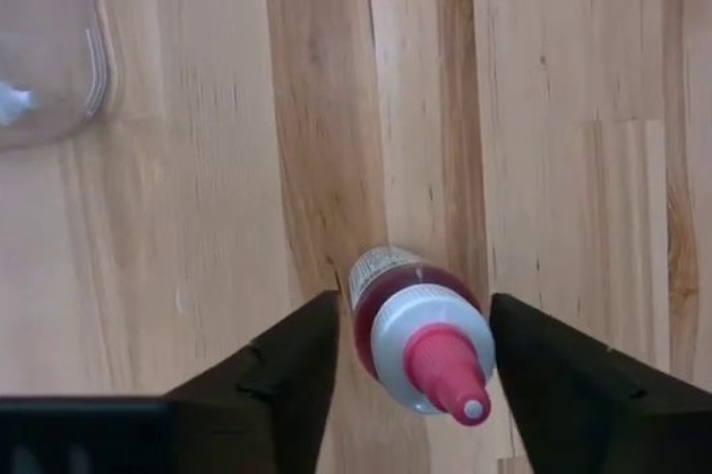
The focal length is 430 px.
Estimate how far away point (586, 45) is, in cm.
19.6
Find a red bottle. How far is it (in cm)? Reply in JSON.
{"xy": [423, 337], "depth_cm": 8.8}
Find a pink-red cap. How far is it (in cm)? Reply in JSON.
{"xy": [443, 370], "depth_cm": 7.9}
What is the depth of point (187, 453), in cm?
3.6
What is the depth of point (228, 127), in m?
0.18
